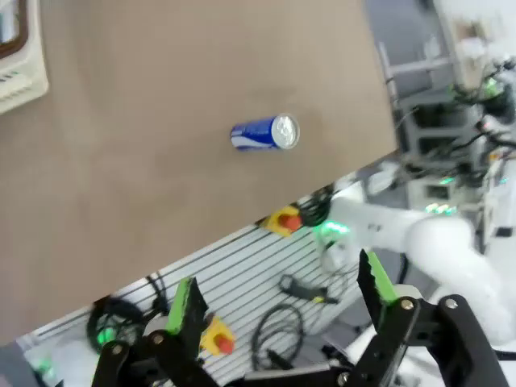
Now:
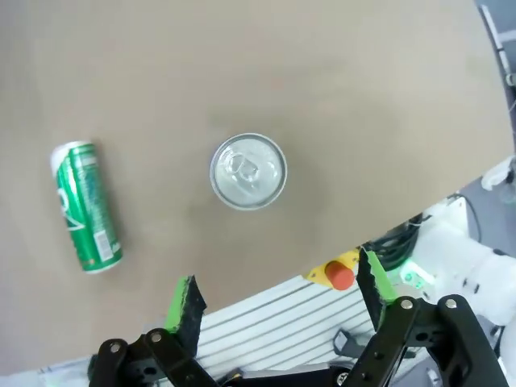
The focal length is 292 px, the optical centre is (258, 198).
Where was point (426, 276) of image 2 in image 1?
[340, 229]
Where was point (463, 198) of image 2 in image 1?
[360, 181]
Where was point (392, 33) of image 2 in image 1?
[325, 72]
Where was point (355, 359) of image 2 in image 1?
[295, 303]
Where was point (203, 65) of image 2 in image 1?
[229, 79]
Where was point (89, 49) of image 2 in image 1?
[158, 51]
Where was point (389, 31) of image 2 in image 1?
[324, 71]
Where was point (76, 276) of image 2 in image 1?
[128, 215]
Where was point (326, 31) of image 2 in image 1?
[292, 68]
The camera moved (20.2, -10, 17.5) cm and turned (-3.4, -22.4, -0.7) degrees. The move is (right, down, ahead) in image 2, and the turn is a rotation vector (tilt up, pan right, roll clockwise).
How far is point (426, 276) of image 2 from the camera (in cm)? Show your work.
Same point in image 1: (340, 229)
Lens distortion: too large to triangulate
Estimated depth ≈ 48.9 cm
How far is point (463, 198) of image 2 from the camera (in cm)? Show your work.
Same point in image 1: (360, 181)
Lens distortion: too large to triangulate
Estimated depth ≈ 55.7 cm
